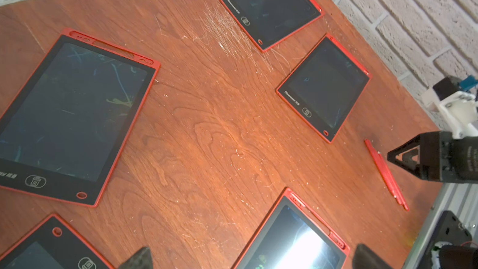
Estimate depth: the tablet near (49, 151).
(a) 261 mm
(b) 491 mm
(a)
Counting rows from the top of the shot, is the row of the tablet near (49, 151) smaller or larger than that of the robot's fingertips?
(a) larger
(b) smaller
(b)
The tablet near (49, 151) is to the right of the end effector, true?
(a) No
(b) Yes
(a)
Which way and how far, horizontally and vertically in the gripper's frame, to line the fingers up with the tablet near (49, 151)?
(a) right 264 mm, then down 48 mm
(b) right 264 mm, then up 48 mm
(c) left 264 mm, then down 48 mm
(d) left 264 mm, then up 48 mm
(c)
